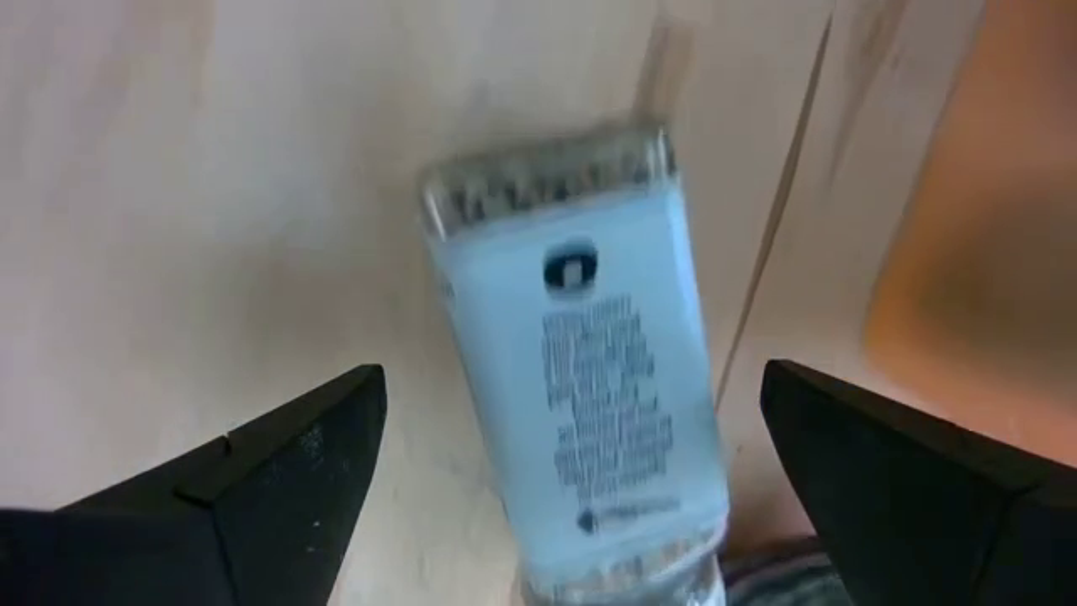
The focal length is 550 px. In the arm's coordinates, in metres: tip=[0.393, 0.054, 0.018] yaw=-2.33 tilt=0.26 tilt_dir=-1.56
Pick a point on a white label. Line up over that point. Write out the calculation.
White label: pixel (581, 364)
Going straight down, the gripper lands at: (589, 392)
Offset right in the picture ≈ -0.006 m
Offset up in the picture ≈ 0.011 m
Picture right, in the arm's axes = (cos(yaw), sin(yaw)) = (cos(-2.33), sin(-2.33)) = (-0.688, -0.725)
Picture up, in the arm's axes = (-sin(yaw), cos(yaw)) = (0.725, -0.688)
Move = offset right * picture right + offset up * picture up = -0.006 * (-0.688, -0.725) + 0.011 * (0.725, -0.688) = (0.012, -0.003) m
Target = tip + move = (0.393, 0.054) + (0.012, -0.003) = (0.405, 0.051) m
Length of the move = sqrt(0.012^2 + (-0.003)^2) = 0.012 m
Lined up before moving (within 0.02 m)? 0.012 < 0.02, so yes
